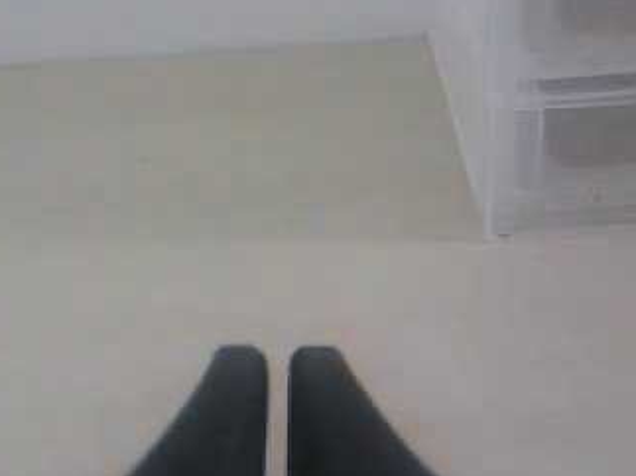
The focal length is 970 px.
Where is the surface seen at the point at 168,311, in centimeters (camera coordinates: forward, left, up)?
(44.0, 6.8, -3.3)

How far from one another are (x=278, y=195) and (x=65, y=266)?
0.117 m

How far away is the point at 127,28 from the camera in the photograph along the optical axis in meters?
0.667

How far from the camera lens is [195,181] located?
53.5cm

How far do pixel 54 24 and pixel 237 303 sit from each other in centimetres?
32.1

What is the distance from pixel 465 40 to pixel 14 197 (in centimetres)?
26.0

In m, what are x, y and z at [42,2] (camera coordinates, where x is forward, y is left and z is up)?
(0.655, 0.189, 0.162)

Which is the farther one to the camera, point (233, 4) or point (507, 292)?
point (233, 4)

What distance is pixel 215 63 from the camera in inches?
26.28

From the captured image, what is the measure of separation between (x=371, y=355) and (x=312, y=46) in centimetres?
33.0

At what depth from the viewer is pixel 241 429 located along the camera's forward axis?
9.1 centimetres

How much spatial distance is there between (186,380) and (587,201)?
0.685ft

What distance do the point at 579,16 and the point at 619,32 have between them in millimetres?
19

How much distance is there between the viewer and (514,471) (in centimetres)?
35.0

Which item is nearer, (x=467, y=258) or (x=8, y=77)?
(x=467, y=258)

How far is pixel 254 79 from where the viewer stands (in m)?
0.641

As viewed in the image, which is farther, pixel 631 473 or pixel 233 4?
pixel 233 4

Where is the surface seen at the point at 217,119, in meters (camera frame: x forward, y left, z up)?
(0.599, 0.063, 0.074)

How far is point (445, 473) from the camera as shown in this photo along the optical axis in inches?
13.85

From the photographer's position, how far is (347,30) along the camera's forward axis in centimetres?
67.0

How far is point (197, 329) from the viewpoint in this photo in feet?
1.405
